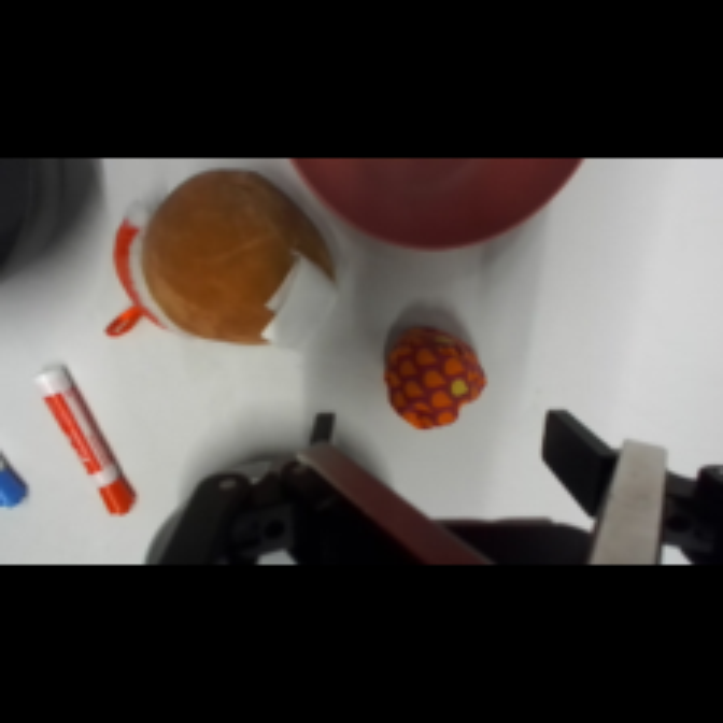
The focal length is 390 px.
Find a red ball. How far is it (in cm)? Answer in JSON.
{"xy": [434, 376], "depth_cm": 23.0}
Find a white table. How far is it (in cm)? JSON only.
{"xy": [631, 308], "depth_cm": 27.8}
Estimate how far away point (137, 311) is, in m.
0.255
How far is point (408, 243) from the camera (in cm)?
20.9
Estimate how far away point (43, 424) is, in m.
0.287
